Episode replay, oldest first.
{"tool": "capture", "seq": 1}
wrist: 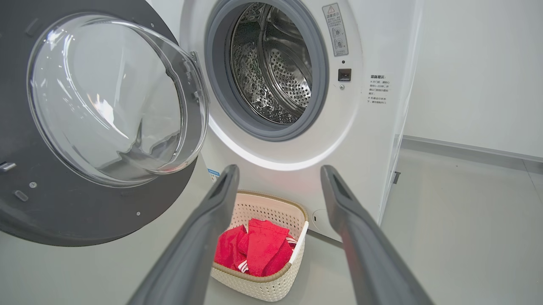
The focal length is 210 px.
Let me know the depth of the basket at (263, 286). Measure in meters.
0.406 meters.
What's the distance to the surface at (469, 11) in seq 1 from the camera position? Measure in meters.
0.578 meters.
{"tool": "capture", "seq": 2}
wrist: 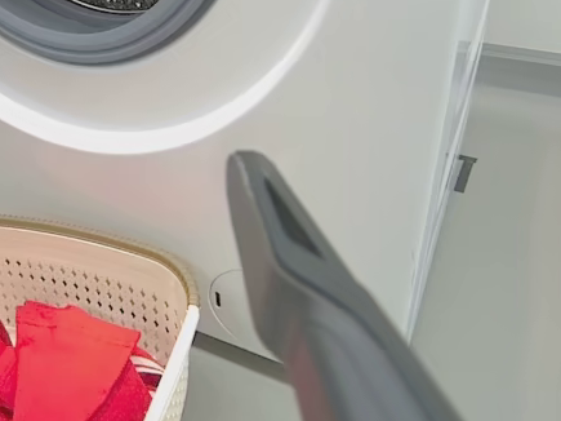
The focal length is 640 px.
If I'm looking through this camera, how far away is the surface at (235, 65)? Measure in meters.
0.444 meters.
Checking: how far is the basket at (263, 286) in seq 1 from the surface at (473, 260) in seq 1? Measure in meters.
0.512 meters.
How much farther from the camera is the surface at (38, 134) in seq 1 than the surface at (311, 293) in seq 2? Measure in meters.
0.150 meters.
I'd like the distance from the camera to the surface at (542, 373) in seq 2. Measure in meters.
0.653 meters.
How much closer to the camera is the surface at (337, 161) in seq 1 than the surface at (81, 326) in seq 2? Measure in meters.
0.111 meters.
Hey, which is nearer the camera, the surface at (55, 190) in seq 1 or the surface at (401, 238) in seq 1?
The surface at (55, 190) in seq 1.
